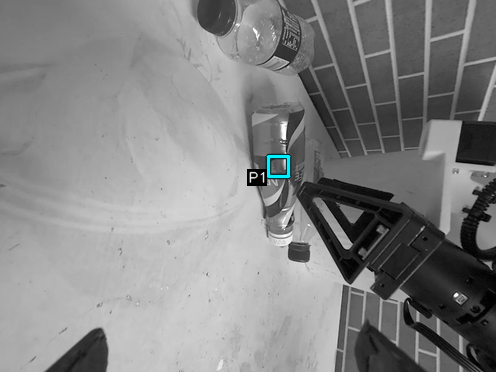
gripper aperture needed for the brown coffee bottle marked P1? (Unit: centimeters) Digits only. 5.6
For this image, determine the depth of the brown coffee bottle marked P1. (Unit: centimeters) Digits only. 27.2
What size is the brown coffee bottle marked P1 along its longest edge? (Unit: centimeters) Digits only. 16.6
